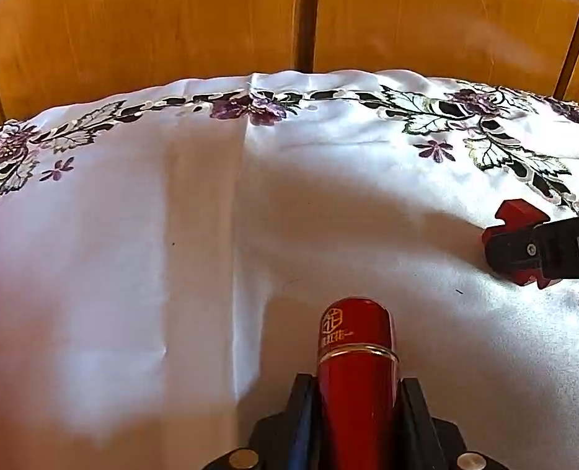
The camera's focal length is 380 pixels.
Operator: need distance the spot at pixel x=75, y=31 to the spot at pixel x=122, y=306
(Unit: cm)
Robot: 36.3 cm or so.
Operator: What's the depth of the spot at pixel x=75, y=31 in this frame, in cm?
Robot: The spot at pixel x=75, y=31 sits about 33.2 cm away.
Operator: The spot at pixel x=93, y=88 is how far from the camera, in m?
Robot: Around 0.382 m.
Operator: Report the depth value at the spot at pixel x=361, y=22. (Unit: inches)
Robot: 15.0 in or so.
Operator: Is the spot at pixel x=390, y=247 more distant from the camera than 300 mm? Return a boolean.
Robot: false
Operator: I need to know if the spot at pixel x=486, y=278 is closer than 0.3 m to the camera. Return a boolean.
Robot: true
